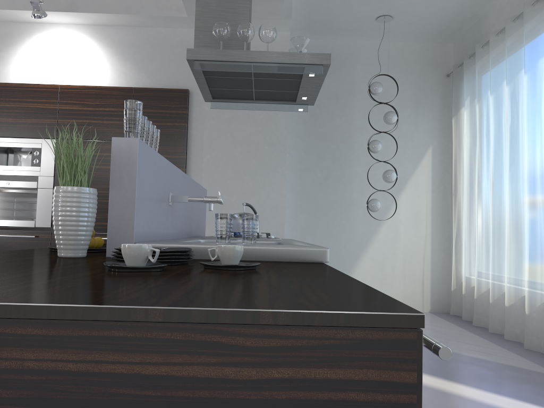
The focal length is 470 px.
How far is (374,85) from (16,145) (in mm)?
4009

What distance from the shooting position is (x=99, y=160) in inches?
201

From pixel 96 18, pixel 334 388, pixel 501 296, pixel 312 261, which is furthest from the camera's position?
pixel 96 18

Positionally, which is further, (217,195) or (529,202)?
(217,195)

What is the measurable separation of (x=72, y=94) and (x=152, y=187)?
12.2 ft

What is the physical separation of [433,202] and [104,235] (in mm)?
4027

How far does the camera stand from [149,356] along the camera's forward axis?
65 centimetres

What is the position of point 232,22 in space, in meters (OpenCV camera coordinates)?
(-0.27, -1.26, 3.26)

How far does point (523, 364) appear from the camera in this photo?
362 centimetres

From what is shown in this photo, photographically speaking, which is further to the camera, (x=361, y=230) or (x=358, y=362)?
(x=361, y=230)

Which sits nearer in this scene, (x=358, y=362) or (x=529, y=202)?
(x=358, y=362)

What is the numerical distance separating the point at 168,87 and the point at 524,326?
14.1 ft

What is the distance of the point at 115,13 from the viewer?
4950 mm

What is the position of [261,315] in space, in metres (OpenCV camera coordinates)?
(-0.02, 0.16, 0.66)

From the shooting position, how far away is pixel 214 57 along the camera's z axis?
2.96 m

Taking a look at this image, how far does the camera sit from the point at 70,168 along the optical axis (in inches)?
65.5

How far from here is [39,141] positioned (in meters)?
5.09

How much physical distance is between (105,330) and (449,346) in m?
4.09

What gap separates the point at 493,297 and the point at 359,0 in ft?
11.2

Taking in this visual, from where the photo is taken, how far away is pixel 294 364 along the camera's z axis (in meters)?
0.66

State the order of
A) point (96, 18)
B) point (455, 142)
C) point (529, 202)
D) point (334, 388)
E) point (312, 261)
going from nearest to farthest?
point (334, 388) → point (312, 261) → point (529, 202) → point (96, 18) → point (455, 142)

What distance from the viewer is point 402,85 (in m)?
6.16

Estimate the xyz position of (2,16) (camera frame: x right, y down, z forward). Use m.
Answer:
(-2.91, -2.02, 5.09)
